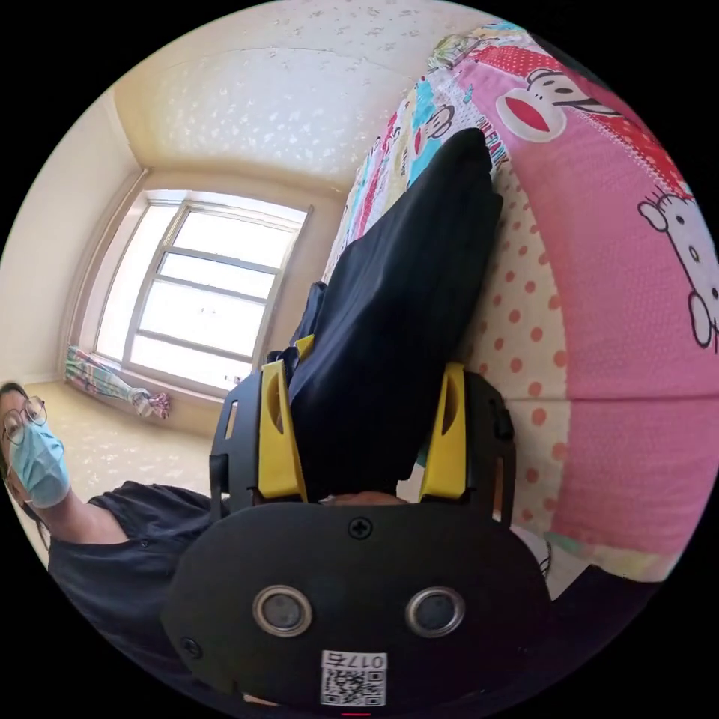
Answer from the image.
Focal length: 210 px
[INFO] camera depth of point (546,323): 85 mm
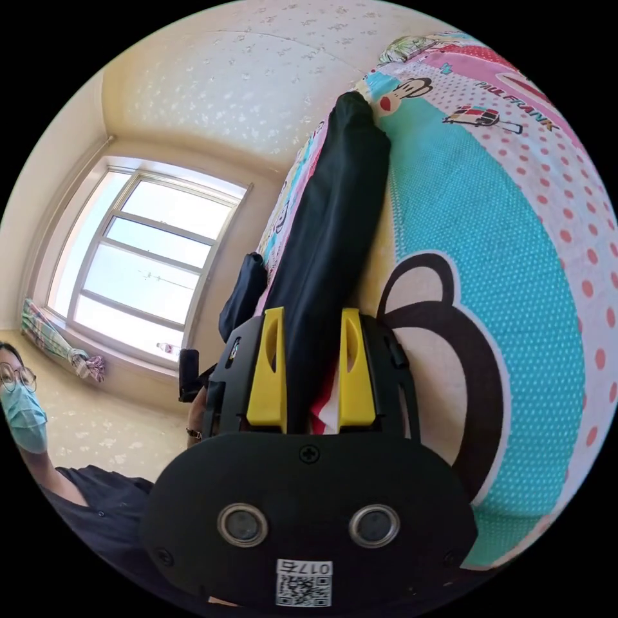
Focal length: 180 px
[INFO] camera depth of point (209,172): 1275 mm
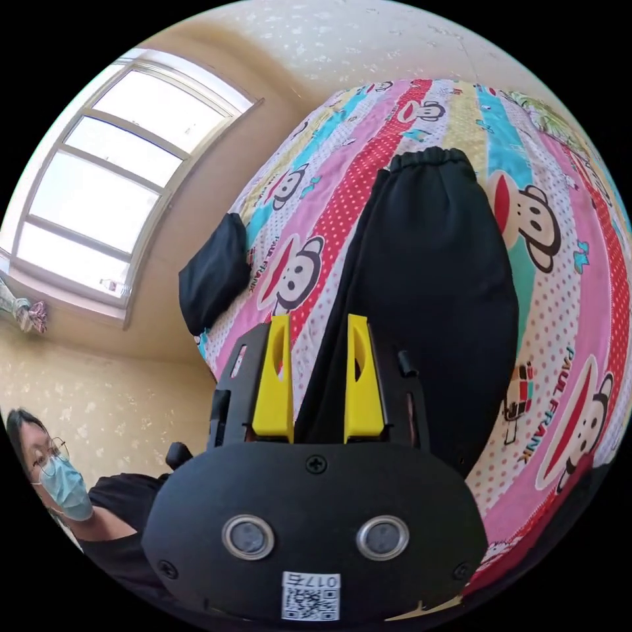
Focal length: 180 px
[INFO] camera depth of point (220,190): 960 mm
